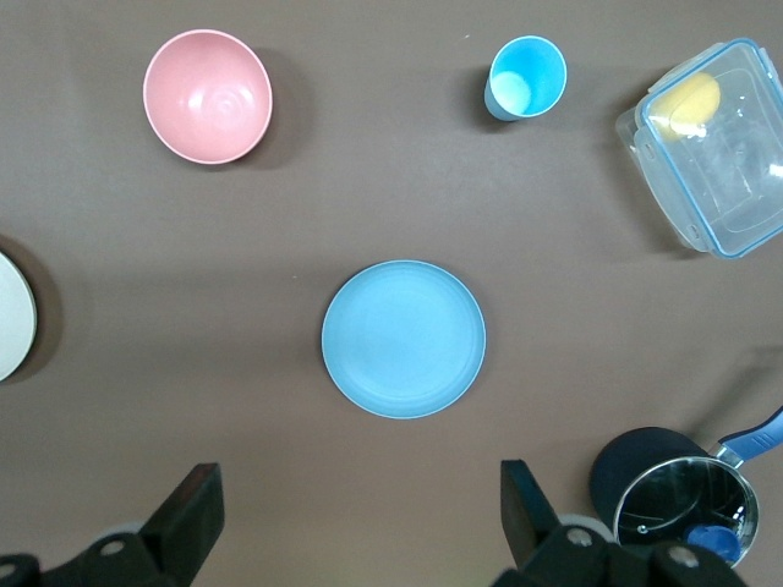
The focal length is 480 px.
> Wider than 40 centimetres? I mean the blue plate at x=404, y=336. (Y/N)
N
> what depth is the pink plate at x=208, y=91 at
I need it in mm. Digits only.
536
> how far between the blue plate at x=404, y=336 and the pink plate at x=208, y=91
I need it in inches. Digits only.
14.5
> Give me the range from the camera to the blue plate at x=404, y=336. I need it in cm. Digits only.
59.7
